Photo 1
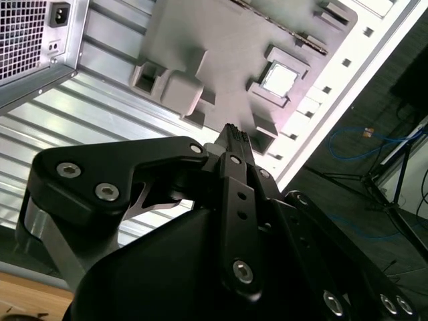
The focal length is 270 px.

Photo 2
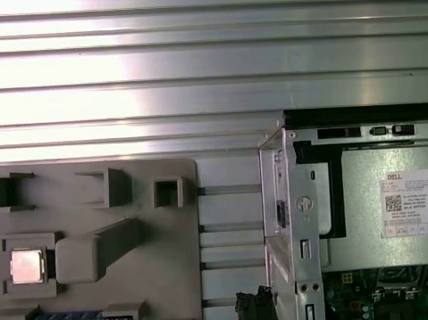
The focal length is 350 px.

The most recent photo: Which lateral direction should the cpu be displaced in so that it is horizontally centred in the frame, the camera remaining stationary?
right
